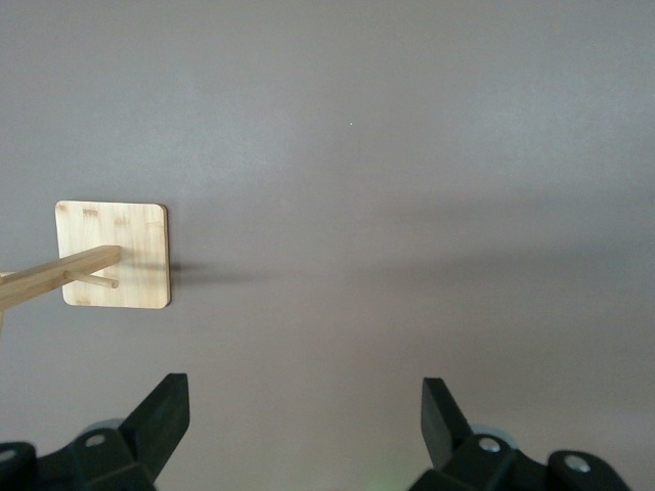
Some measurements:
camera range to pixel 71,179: 58.0 centimetres
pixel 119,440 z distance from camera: 11.2 centimetres
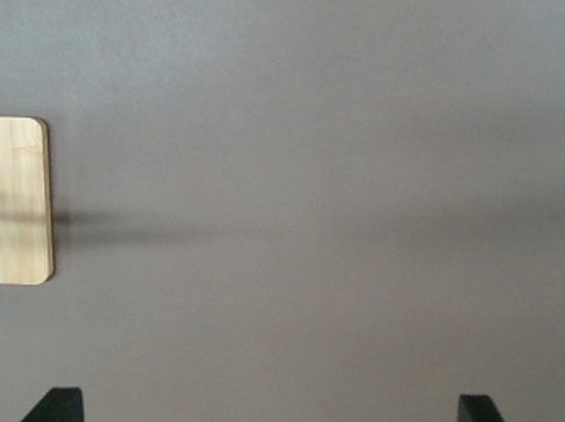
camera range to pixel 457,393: 63.5 centimetres
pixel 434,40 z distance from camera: 56.3 centimetres
